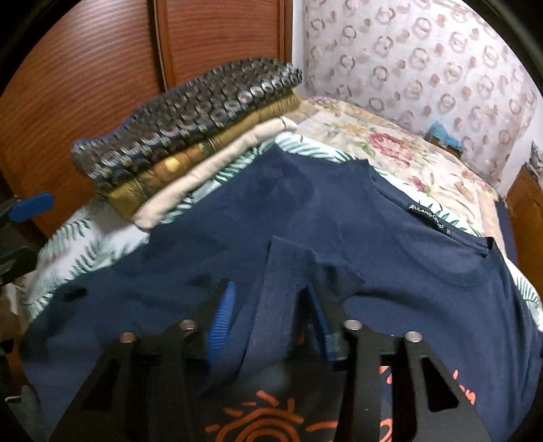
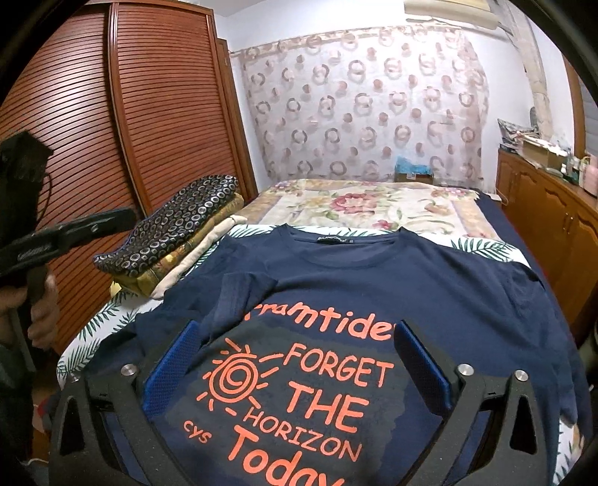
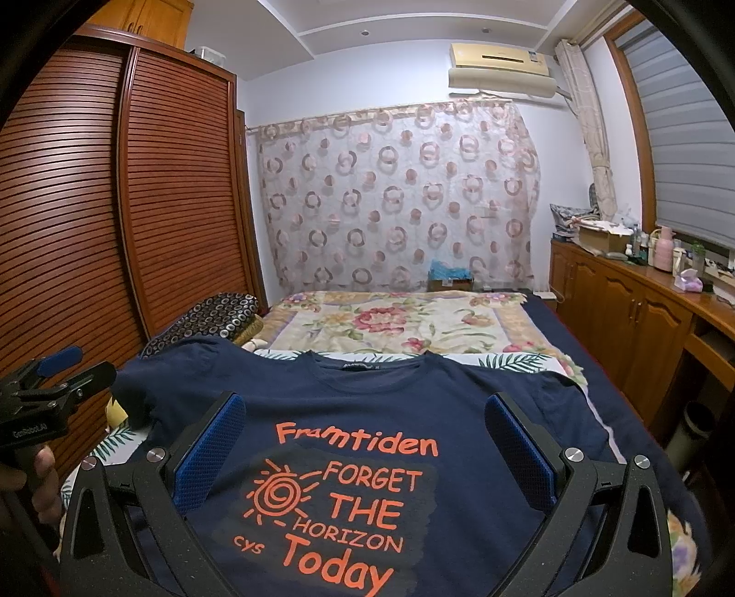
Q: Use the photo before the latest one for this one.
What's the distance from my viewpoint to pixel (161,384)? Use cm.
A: Maybe 6.8 centimetres.
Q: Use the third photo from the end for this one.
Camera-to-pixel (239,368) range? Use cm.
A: Maybe 9.3 centimetres.
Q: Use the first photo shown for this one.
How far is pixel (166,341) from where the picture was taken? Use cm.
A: I'd estimate 6.3 centimetres.
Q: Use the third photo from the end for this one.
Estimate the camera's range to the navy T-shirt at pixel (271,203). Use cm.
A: Roughly 17.0 centimetres from the viewpoint.
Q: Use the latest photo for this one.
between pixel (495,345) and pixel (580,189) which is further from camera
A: I'd go with pixel (580,189).
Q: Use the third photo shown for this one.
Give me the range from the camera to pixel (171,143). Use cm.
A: Approximately 80.5 centimetres.
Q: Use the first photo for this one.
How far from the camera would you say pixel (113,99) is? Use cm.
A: Approximately 45.2 centimetres.
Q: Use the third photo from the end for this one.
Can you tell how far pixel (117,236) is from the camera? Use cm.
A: About 16.7 centimetres.
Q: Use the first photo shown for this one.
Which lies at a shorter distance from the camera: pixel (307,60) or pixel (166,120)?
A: The nearer one is pixel (166,120).
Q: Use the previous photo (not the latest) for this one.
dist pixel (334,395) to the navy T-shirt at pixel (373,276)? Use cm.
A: It's about 15.9 centimetres.
